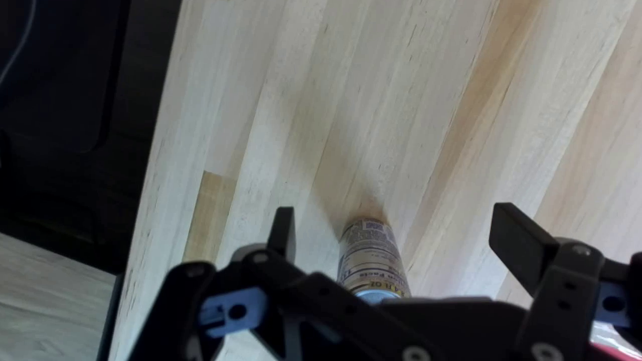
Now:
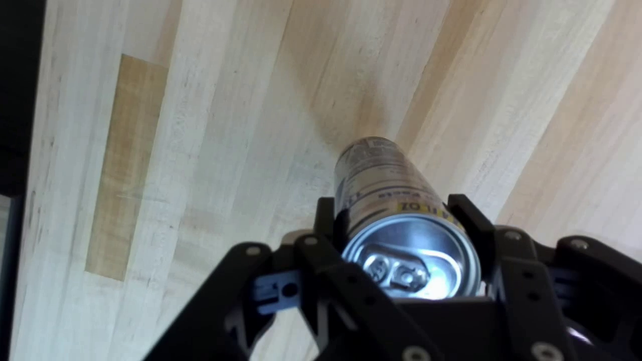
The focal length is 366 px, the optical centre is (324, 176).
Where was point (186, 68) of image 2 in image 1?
[250, 180]
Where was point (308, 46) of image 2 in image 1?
[340, 164]
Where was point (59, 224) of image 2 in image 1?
[148, 295]
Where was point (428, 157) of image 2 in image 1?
[436, 244]
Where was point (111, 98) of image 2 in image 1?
[194, 201]
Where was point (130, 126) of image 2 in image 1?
[206, 222]
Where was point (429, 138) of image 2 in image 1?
[436, 230]
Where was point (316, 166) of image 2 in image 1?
hidden
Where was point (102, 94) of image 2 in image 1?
[188, 199]
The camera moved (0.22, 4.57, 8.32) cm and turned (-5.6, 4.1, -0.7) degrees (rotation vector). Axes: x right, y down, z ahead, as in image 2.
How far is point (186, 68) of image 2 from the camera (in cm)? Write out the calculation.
In image 1: (250, 180)
Lens distortion: small
Corrected for the turn = (250, 180) rotated by (5.6, -4.1, 0.7) degrees = (222, 143)
Shift in y = 143 - 68 = 75 px
Pixels from centre = 143 - 176 = -33 px
Depth = (focal length × move down - pixels from centre × move ahead) / shift = (366 × 4.57 - (-33) × 8.32) / 75 = (1672.62 - (-274.56)) / 75 = 1947.18 / 75 = 26.0 cm
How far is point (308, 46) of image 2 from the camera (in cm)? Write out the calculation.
In image 1: (340, 164)
Lens distortion: small
Corrected for the turn = (340, 164) rotated by (5.6, -4.1, 0.7) degrees = (314, 128)
Shift in y = 128 - 46 = 82 px
Pixels from centre = 128 - 176 = -48 px
Depth = (focal length × move down - pixels from centre × move ahead) / shift = (366 × 4.57 - (-48) × 8.32) / 82 = (1672.62 - (-399.36)) / 82 = 2071.98 / 82 = 25.3 cm
